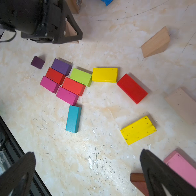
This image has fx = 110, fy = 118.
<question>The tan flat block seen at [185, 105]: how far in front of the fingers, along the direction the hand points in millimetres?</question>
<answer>roughly 107 millimetres</answer>
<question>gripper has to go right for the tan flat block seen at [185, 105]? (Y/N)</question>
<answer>Y</answer>
